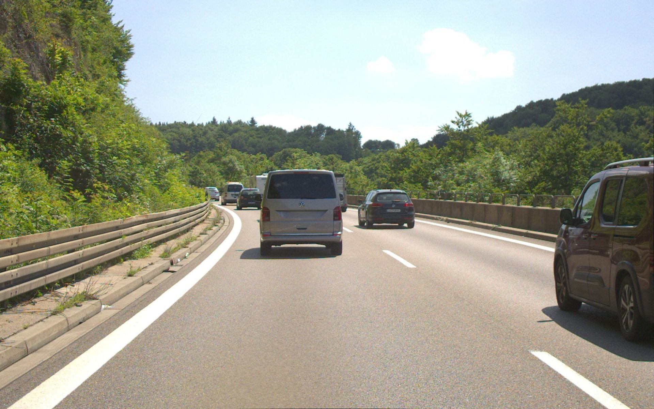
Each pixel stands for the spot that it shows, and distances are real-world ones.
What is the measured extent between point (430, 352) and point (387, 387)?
80.7 inches

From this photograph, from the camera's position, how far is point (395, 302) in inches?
617

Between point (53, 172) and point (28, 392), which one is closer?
point (28, 392)

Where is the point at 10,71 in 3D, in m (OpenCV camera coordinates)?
(-8.65, -3.54, 32.14)

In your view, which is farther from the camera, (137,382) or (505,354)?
(505,354)

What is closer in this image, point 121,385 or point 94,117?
point 121,385

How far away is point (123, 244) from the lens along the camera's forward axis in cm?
1985

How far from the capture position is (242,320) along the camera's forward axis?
44.5ft

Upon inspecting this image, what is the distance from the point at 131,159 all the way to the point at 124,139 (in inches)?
26.6

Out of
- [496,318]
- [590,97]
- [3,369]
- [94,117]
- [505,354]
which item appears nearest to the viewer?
[3,369]

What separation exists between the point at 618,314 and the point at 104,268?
29.4 feet

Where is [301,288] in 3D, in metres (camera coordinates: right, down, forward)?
(-0.35, 1.34, 17.87)

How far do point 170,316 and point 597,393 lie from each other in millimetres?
6541

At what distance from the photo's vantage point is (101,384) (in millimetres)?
9103

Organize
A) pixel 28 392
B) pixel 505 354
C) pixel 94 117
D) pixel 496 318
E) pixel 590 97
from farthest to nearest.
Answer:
pixel 590 97 → pixel 94 117 → pixel 496 318 → pixel 505 354 → pixel 28 392

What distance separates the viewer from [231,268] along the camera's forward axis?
22.2m

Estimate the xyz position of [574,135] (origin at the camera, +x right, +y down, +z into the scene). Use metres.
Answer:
(14.94, -3.87, 69.98)

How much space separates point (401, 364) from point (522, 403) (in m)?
2.15

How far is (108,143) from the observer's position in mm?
36854

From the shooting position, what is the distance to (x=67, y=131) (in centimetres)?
3423

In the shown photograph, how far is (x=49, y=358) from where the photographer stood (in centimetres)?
1056

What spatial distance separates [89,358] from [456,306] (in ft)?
20.0

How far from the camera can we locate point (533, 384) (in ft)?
29.8
